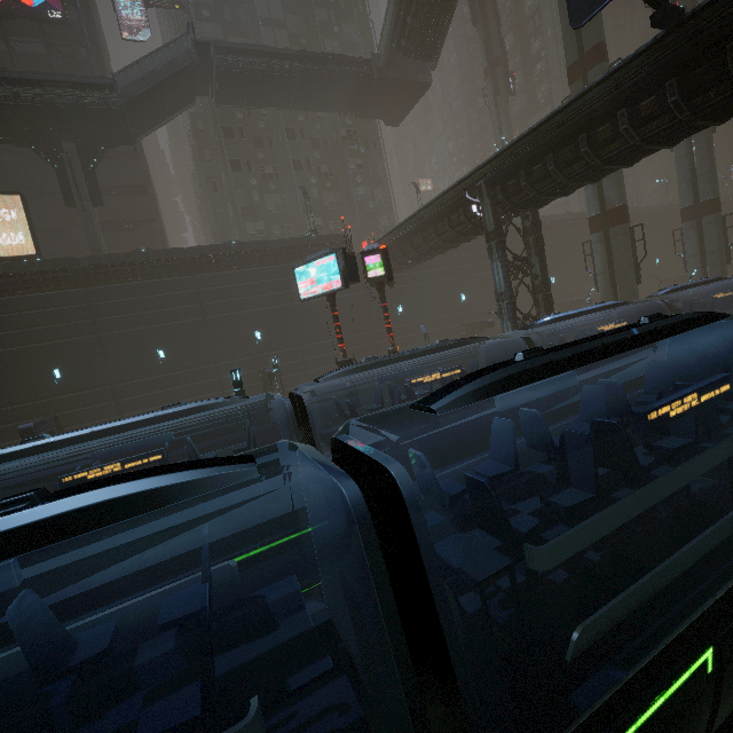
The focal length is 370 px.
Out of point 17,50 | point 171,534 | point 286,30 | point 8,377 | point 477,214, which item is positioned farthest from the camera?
point 286,30

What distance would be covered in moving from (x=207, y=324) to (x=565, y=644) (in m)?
24.6

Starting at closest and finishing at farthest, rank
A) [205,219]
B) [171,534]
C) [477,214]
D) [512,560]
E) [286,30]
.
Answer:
[512,560]
[171,534]
[477,214]
[286,30]
[205,219]

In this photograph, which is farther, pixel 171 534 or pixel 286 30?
pixel 286 30

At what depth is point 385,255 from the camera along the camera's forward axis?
1512cm

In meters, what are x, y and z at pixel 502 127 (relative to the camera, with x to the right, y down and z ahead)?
(14.63, -25.74, 39.50)

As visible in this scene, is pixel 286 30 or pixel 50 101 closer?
pixel 50 101

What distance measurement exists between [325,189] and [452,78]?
1905 inches

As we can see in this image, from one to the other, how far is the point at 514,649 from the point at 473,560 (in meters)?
0.98

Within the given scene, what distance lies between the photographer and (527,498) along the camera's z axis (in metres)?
5.34

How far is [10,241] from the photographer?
28.7 m

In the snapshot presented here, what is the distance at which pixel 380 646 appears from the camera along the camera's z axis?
3053 mm

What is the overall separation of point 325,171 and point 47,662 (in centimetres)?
4337

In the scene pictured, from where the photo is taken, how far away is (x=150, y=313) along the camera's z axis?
912 inches

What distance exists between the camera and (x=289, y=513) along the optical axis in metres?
8.98

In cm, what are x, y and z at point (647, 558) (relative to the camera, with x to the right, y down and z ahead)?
(461, 315, 601)

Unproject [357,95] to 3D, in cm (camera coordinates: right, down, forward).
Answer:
(-75, -2362, 3195)

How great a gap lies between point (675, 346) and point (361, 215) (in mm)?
36181

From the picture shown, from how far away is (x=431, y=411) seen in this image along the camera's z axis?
162 inches

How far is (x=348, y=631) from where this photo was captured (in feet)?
13.7

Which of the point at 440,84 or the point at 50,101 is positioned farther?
the point at 440,84

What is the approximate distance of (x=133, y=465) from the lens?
7.87 meters

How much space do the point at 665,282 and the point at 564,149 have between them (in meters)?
41.1
